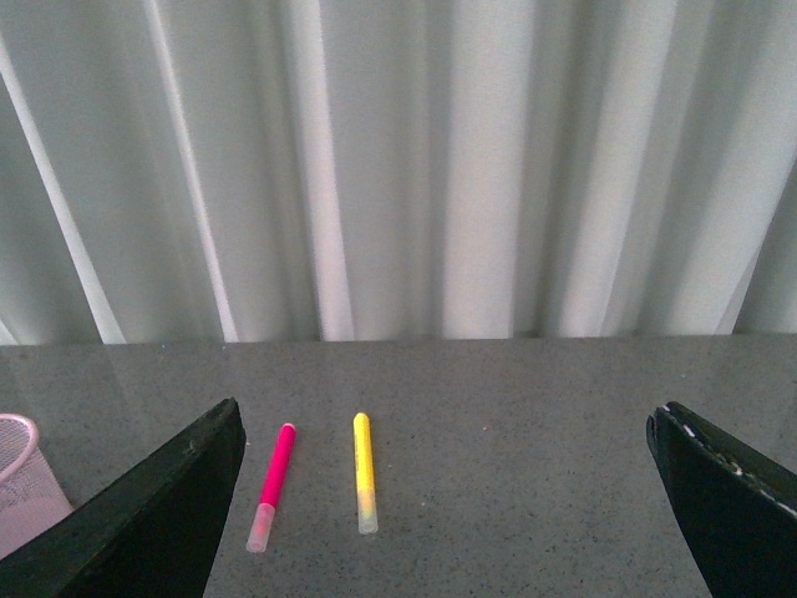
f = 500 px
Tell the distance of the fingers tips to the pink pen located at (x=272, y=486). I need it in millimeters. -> 379
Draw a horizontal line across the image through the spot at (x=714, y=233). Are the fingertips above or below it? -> below
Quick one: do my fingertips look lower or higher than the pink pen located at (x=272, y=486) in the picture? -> higher
